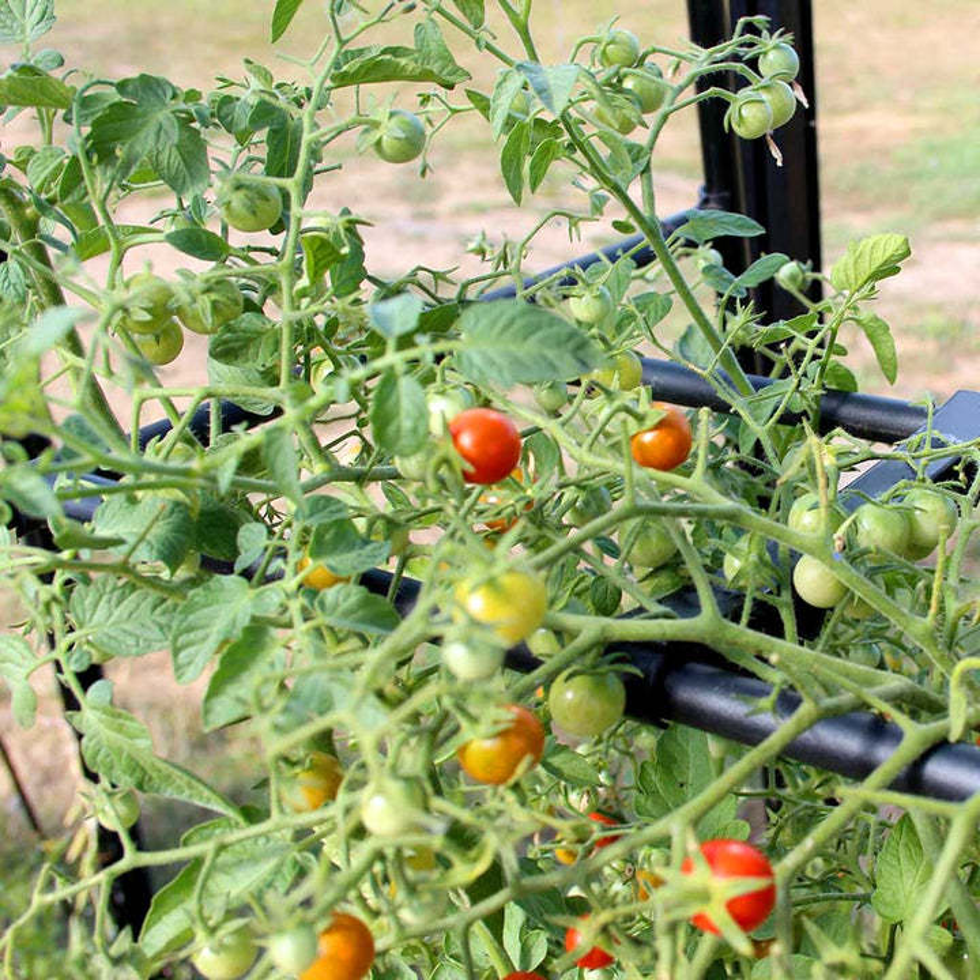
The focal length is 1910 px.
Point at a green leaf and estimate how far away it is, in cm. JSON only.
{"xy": [139, 760], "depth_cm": 57.3}
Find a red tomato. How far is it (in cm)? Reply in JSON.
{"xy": [737, 867], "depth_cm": 48.5}
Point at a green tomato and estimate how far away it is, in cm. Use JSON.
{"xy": [587, 703], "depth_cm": 56.5}
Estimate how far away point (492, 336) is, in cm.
51.6
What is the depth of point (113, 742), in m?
0.576
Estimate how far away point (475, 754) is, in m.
0.505
